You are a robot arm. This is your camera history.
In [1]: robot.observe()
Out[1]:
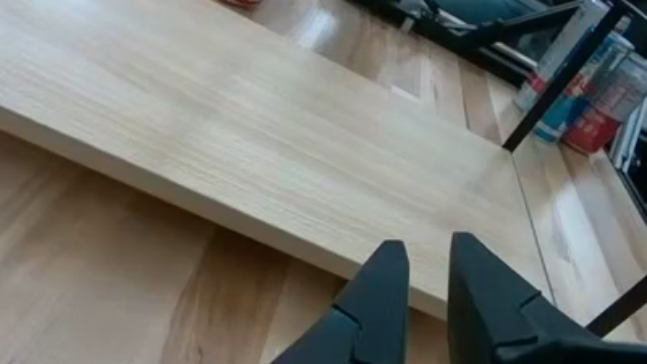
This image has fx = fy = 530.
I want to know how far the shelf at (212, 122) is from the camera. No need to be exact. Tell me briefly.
Roughly 276 mm.

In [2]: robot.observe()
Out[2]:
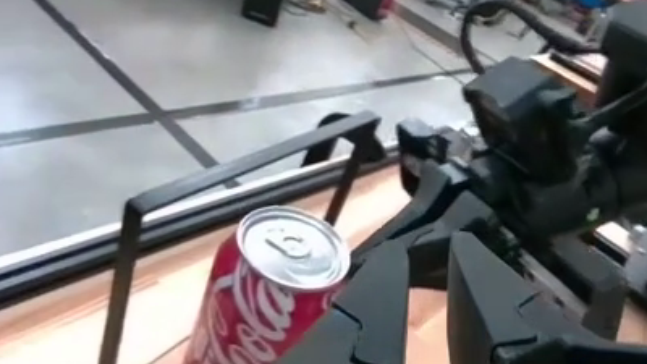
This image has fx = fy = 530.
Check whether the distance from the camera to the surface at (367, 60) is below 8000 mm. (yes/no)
yes

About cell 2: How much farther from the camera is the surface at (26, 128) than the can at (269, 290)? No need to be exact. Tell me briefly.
Something like 1673 mm.

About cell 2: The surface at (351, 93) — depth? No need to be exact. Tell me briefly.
Somewhere near 3194 mm.

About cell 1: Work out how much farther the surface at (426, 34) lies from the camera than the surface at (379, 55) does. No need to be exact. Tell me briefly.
Something like 135 mm.

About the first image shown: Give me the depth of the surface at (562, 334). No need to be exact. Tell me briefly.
Close to 62 mm.

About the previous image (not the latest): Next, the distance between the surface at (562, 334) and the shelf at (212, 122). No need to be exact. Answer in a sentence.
I get 235 mm.

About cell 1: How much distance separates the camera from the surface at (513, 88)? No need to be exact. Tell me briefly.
Roughly 709 mm from the viewpoint.

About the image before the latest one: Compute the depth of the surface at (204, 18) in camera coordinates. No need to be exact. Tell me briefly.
359 mm or so.

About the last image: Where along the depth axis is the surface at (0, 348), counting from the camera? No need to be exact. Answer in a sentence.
The surface at (0, 348) sits about 341 mm away.

